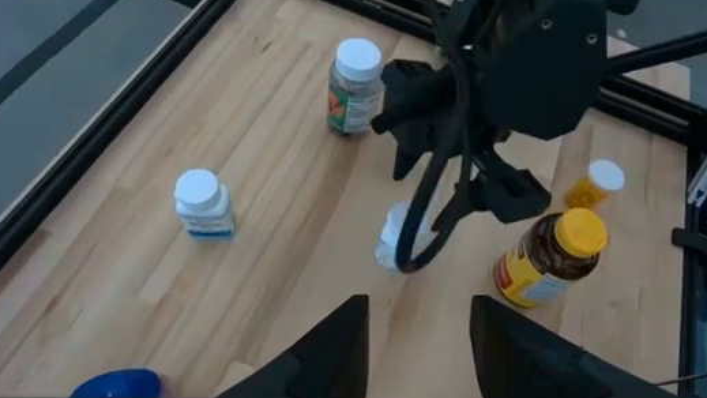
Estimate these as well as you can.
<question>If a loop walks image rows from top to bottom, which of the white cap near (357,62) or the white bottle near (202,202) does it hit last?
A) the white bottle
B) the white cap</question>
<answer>A)</answer>
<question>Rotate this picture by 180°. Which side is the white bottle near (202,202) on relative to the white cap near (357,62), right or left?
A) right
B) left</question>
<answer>A)</answer>
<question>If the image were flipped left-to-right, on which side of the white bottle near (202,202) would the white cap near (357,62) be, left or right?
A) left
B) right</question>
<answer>A)</answer>
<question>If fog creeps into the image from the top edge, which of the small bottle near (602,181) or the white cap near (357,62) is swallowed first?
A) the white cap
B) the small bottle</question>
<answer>A)</answer>
